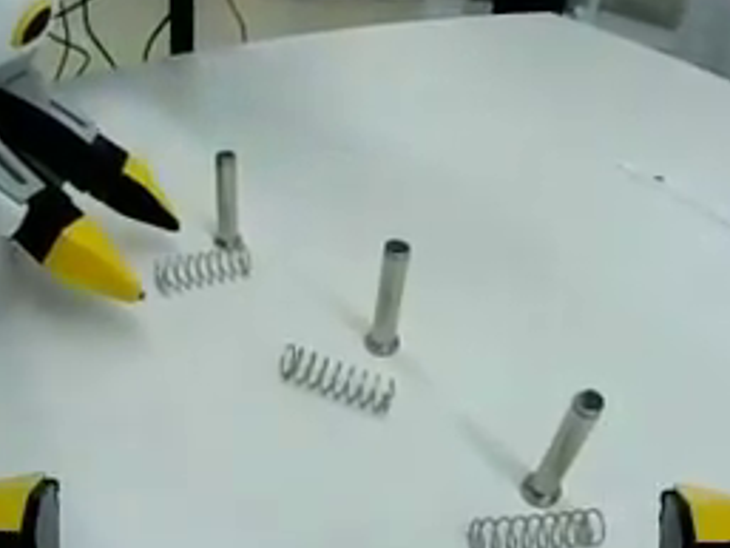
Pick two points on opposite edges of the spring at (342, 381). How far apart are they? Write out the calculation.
True span ≈ 5.4 cm
Endpoints: (282, 361), (392, 399)
Span in pixels = √((392 - 282)² + (399 - 361)²) = 116 px
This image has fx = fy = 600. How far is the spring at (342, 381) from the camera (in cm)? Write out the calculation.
Distance = focal length × true span / span in pixels = 600 × 5.4 / 116 = 27.9 cm
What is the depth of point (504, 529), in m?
0.208
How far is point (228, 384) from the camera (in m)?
0.263
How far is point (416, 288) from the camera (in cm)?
33.7
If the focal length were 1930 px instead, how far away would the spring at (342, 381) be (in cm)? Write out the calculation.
Distance = focal length × true span / span in pixels = 1930 × 5.4 / 116 = 89.8 cm
